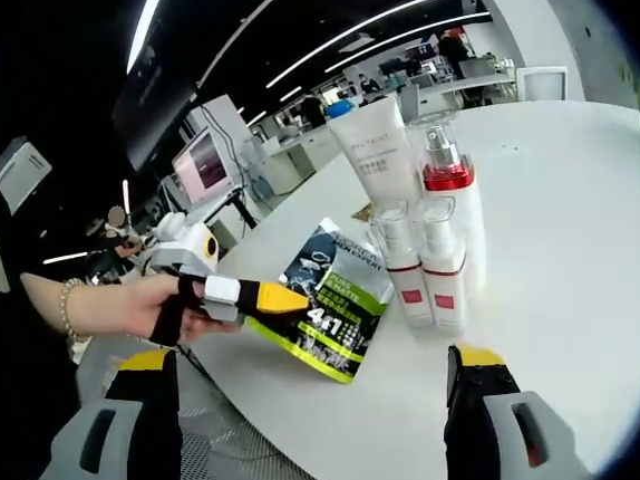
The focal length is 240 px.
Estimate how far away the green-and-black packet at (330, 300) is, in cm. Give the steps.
Actual span ≈ 11.3 cm
Edges: (284, 270), (375, 331)
Apparent span = sqrt((375 - 284)^2 + (331 - 270)^2) = 110 px
Depth = focal length * actual span / apparent span = 240 * 11.3 / 110 = 24.7 cm
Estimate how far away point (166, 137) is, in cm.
64.3
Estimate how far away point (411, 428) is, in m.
0.13
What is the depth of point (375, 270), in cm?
25.6
